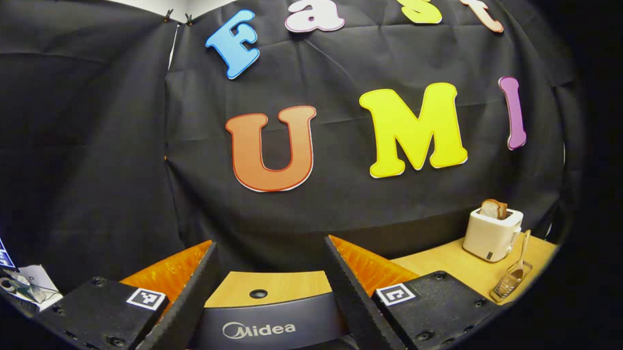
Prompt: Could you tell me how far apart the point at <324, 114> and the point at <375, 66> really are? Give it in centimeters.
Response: 24.9 cm

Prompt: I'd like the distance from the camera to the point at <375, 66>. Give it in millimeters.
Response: 574 mm

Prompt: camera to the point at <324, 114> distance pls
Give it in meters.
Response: 0.627 m

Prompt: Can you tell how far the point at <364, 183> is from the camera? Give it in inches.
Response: 24.7 in

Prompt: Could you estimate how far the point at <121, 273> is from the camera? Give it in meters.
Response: 0.450 m

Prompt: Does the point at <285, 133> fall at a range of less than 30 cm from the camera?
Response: nope

